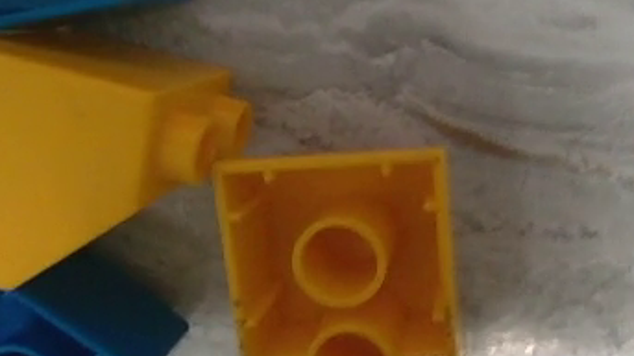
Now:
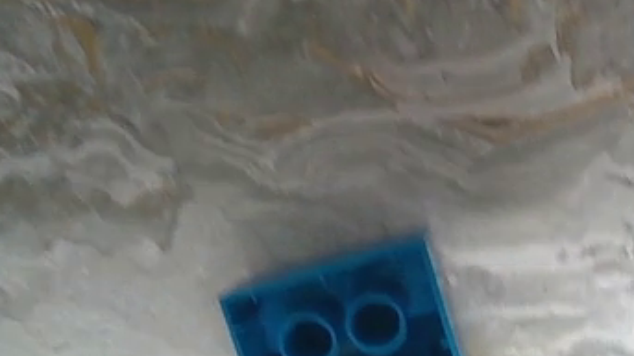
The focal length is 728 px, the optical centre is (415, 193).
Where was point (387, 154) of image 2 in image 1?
out of view
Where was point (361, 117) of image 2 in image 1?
out of view
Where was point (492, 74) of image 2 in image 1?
out of view
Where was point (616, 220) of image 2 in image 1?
out of view
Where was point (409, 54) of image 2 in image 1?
out of view
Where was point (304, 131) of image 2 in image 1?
out of view
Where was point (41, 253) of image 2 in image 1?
out of view
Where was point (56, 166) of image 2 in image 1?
out of view
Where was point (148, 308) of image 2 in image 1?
out of view
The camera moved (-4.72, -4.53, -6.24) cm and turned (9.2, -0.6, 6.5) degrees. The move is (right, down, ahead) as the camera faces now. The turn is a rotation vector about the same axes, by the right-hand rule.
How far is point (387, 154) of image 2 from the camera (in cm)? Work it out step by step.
Same point in image 1: out of view, so can't triangulate
Depth ≈ 17.8 cm
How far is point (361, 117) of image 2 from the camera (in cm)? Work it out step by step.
Same point in image 1: out of view, so can't triangulate
Depth ≈ 17.7 cm
